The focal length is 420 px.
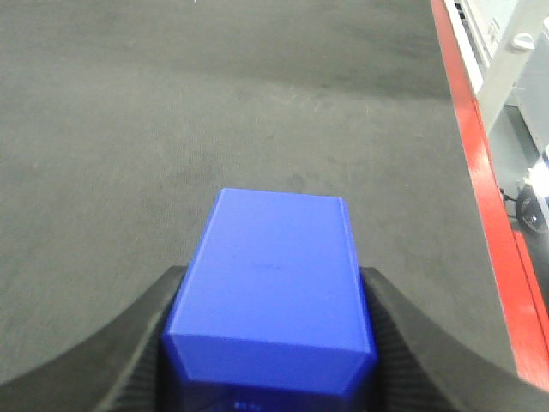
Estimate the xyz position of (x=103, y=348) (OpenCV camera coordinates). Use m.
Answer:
(-0.033, 0.030, 0.082)

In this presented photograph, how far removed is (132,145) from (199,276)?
0.412 metres

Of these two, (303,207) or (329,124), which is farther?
(329,124)

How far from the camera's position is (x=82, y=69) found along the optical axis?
1.982 ft

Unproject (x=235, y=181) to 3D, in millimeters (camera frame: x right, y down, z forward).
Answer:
(-41, -11, 452)

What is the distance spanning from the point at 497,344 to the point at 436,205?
0.499 feet

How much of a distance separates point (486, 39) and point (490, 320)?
1.605 ft

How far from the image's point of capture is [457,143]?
526 mm

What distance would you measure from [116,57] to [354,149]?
0.388 m

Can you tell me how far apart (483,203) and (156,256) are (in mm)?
335

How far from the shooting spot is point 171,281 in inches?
4.38

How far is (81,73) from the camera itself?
1.956 ft

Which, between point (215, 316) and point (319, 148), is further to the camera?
point (319, 148)

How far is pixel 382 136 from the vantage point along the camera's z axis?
53.0 centimetres

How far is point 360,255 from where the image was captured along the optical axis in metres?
0.388

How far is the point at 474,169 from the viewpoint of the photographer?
0.492 metres

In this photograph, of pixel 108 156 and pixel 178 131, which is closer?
pixel 108 156

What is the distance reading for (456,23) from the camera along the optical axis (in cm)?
82.3

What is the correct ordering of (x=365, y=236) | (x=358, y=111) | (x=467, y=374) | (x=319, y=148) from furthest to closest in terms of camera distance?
(x=358, y=111) → (x=319, y=148) → (x=365, y=236) → (x=467, y=374)

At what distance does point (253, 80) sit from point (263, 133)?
0.434 feet

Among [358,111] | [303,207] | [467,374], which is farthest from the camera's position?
[358,111]

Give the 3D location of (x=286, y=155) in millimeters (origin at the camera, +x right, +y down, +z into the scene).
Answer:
(14, -42, 490)

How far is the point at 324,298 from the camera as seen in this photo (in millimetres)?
102
